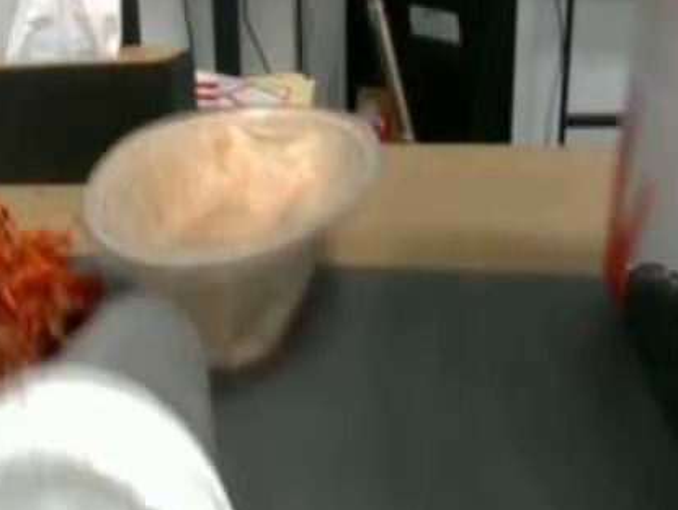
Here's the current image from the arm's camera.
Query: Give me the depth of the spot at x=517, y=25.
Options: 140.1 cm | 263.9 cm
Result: 263.9 cm
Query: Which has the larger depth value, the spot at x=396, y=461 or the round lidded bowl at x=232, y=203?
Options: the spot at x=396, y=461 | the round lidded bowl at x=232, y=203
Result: the round lidded bowl at x=232, y=203
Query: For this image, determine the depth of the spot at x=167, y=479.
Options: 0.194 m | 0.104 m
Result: 0.194 m
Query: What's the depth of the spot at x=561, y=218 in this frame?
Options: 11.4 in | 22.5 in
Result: 22.5 in
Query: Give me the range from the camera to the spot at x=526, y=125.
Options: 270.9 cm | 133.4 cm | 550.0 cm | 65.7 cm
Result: 270.9 cm
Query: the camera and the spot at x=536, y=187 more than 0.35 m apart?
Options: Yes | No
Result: Yes
